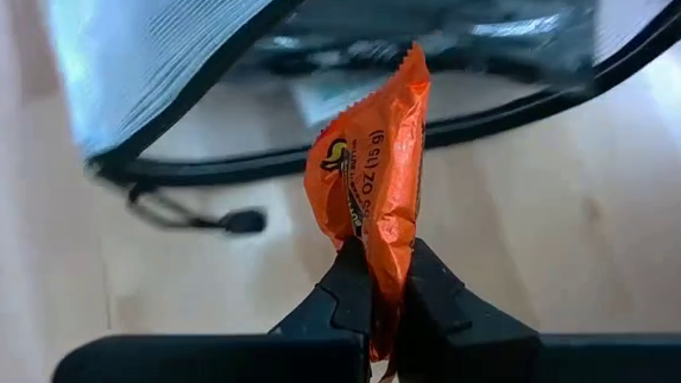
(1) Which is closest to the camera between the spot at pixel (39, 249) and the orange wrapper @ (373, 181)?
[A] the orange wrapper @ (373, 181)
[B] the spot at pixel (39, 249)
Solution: [A]
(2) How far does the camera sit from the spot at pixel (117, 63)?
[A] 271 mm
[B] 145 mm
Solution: [B]
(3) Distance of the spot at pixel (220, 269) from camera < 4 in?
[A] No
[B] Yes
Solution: [A]
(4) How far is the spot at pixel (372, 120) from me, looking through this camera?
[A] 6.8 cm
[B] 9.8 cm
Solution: [B]
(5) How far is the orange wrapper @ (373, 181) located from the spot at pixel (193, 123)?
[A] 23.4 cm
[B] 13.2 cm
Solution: [B]
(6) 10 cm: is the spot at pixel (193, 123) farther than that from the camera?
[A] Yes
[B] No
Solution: [A]
